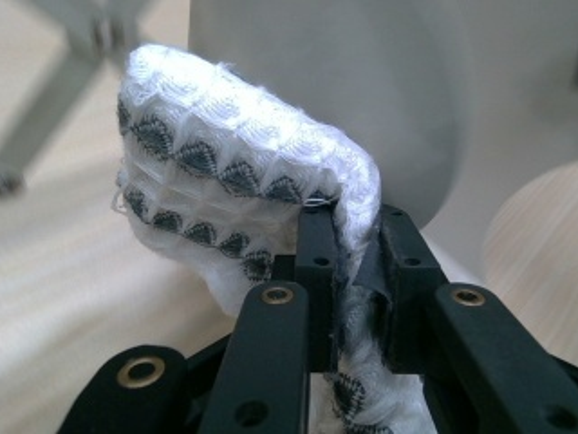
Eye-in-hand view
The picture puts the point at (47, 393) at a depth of 0.147 m.
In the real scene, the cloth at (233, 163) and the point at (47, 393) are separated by 0.121 m, point to point.
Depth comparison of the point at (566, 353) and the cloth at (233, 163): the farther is the point at (566, 353).
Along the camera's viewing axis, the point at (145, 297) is 0.177 m out.
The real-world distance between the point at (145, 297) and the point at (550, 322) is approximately 0.223 m.
